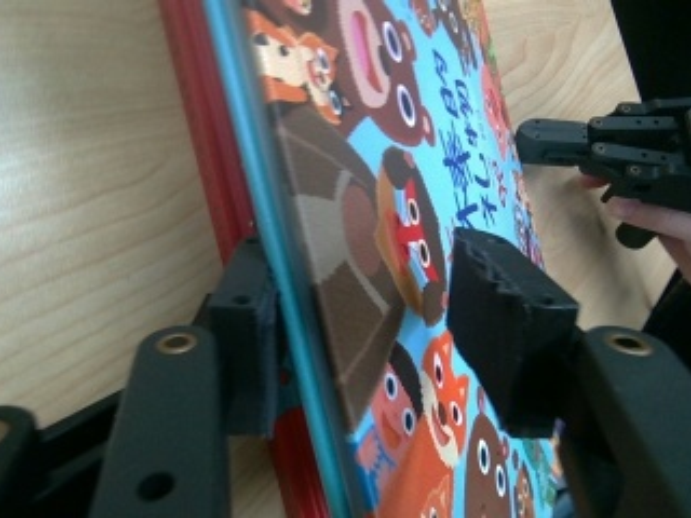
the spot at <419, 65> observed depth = 180 millimetres
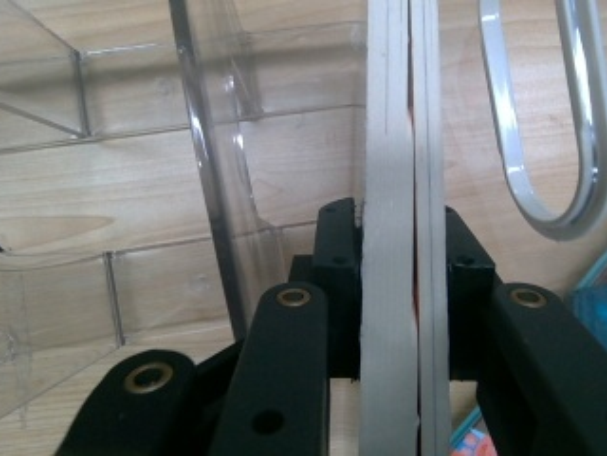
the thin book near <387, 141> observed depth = 80 millimetres
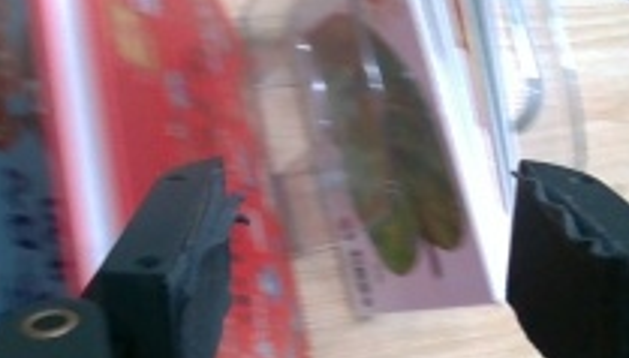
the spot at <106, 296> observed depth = 74 millimetres
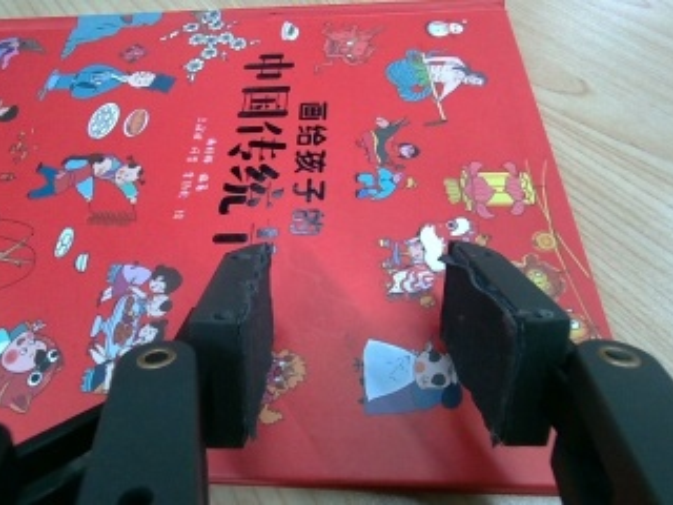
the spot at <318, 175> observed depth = 137 millimetres
